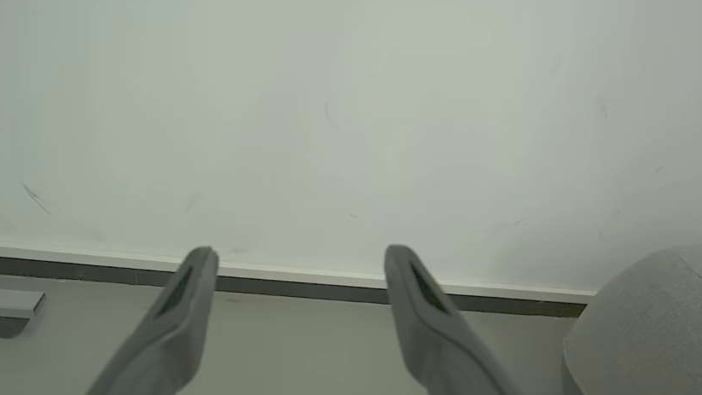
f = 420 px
Tell me the distance between the camera and the point at [269, 142]. Measure in meters. No need to be exact.
Answer: about 0.65m
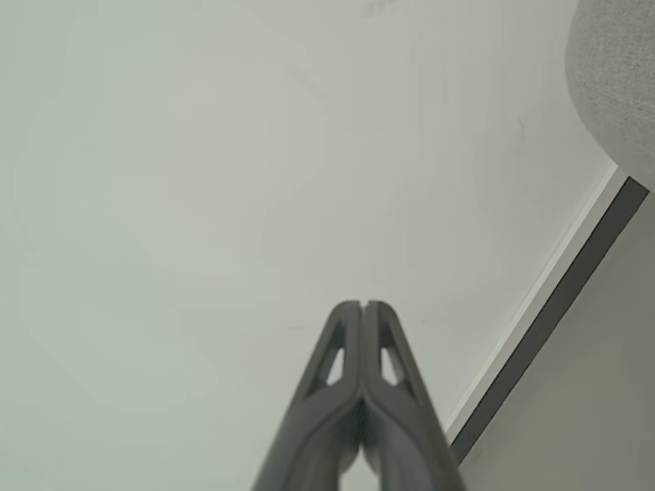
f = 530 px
Tell me the distance between the camera and the point at [192, 227]. Measure in meters. No need to be exact.
Answer: about 0.68m
